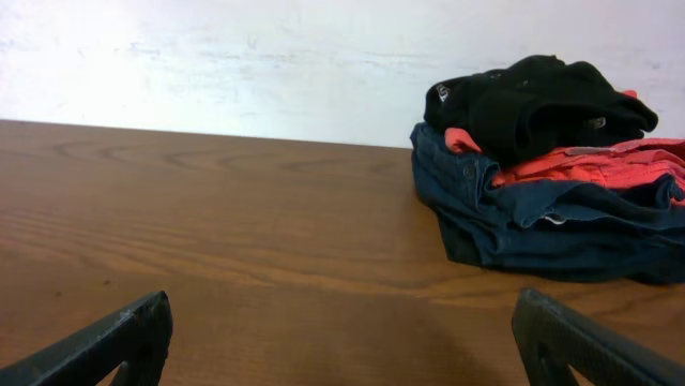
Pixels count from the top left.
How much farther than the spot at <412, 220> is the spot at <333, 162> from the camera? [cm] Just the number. 13.0
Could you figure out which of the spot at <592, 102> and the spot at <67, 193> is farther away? spot at <67, 193>
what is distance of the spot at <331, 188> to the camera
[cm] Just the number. 48.5
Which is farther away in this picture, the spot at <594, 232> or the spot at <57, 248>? spot at <57, 248>
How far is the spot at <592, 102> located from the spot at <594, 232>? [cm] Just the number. 12.3
